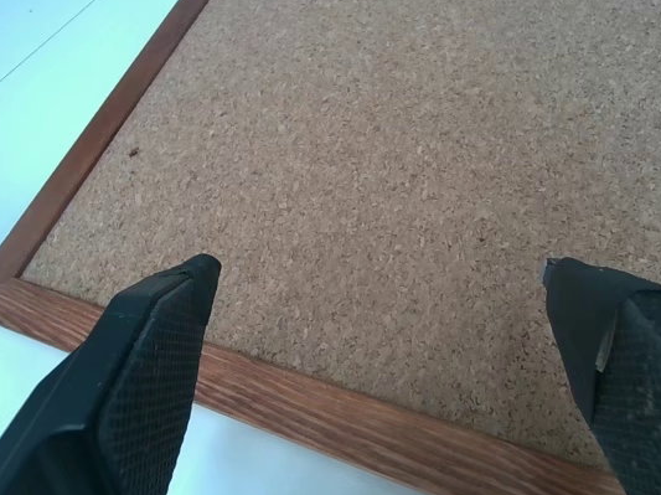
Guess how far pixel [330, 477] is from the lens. I'd say 13.4 centimetres.
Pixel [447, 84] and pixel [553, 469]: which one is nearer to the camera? Pixel [553, 469] is nearer the lens.
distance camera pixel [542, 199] I'd estimate 15.0 centimetres.
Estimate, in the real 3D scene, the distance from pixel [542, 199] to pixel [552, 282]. Straight line: 5.8 centimetres.
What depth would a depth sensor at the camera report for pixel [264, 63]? It's about 21.8 centimetres away.
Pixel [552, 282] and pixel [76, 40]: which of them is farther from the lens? Pixel [76, 40], I'd say.
